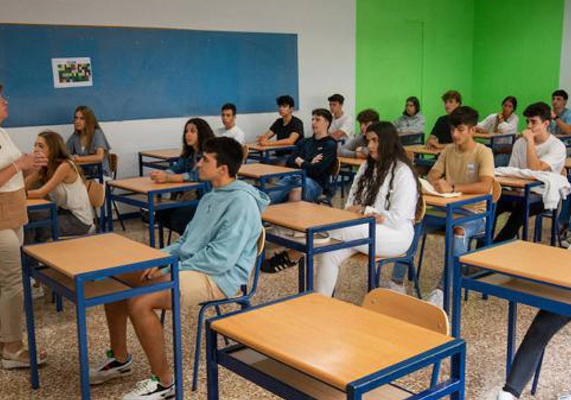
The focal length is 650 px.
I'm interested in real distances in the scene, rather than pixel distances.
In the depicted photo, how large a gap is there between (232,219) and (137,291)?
0.53m

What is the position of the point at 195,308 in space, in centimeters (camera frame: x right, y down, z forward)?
(-54, 65, 391)

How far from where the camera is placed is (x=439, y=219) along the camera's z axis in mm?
3814

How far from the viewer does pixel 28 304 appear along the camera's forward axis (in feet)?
9.57

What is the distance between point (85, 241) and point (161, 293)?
0.45 m

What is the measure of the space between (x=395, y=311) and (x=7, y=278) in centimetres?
200

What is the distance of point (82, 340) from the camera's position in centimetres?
245

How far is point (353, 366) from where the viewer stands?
1563 mm

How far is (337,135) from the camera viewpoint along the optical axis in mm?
7510

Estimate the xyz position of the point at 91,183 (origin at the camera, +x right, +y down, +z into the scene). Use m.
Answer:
(-1.28, -0.11, 4.29)

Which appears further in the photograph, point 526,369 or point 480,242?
point 480,242

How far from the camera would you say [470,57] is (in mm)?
10240

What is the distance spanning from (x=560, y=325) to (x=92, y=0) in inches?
210

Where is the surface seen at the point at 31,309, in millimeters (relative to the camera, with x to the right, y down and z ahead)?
(-1147, 493, 2925)

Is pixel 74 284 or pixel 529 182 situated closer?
pixel 74 284

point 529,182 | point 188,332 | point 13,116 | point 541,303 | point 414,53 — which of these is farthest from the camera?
point 414,53

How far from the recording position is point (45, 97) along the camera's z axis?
614 centimetres

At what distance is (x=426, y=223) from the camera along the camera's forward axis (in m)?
3.94

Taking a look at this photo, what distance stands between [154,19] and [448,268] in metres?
4.40

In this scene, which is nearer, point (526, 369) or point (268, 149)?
point (526, 369)

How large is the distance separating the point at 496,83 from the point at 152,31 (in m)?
5.67

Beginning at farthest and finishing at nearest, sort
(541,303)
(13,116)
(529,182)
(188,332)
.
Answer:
(13,116)
(529,182)
(188,332)
(541,303)

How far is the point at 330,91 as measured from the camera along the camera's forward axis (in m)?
8.40
